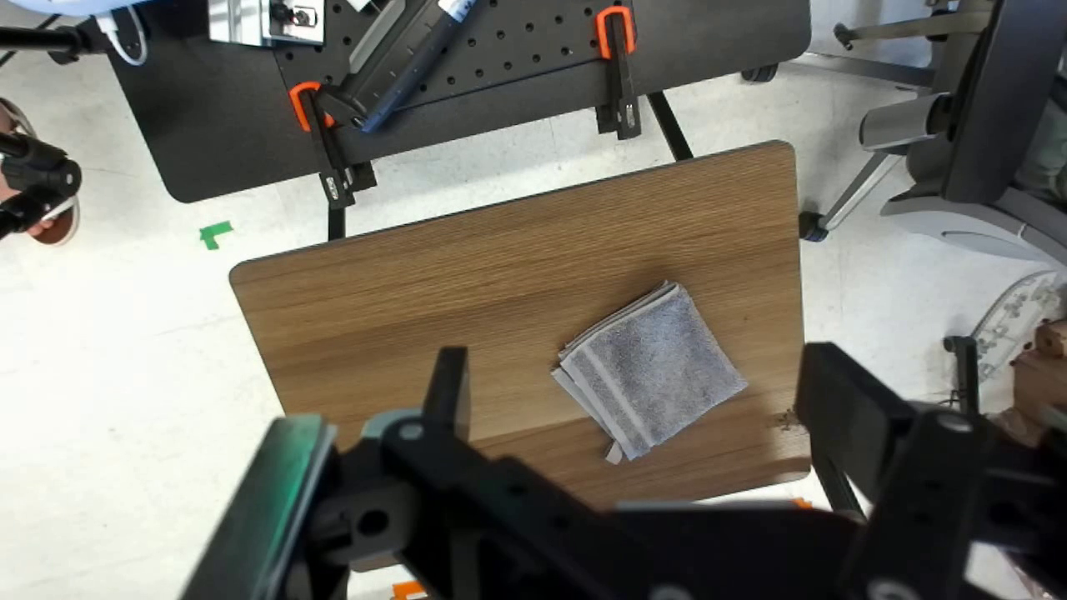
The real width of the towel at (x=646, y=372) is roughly 18 cm.
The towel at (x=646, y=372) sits 74 cm from the camera.
